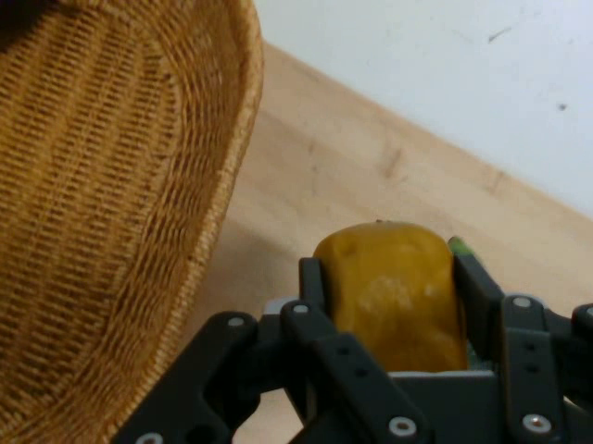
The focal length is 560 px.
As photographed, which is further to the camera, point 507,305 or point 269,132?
point 269,132

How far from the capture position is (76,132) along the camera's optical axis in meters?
0.332

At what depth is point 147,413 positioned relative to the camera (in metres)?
0.106

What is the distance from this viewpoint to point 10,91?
33.5 cm

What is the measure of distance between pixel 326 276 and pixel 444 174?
0.195 m

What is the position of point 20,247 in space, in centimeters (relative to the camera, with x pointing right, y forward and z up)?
(-15.0, 30.8, -1.4)

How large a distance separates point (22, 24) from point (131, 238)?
0.146m

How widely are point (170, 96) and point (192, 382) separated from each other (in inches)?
10.32

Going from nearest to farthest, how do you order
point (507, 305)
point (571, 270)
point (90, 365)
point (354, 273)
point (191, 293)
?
point (507, 305)
point (354, 273)
point (191, 293)
point (90, 365)
point (571, 270)

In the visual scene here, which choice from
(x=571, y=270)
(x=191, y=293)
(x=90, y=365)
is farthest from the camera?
(x=571, y=270)

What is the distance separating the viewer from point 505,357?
11.5 cm

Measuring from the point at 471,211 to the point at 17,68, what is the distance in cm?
28.9

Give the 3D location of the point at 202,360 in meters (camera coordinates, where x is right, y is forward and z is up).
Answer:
(-0.021, 0.124, -0.031)

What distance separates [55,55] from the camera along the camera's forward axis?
1.129ft

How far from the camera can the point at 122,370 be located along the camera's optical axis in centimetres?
28.5

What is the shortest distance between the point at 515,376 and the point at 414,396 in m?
0.020

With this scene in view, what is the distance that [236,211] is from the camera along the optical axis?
33.1 centimetres

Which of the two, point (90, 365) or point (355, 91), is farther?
point (355, 91)

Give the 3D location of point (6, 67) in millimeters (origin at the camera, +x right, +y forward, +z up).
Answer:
(-173, 338, 92)

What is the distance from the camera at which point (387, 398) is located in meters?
0.100

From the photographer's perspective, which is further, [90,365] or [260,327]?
[90,365]

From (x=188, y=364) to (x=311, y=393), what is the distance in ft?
0.094

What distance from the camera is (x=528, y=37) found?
0.407m
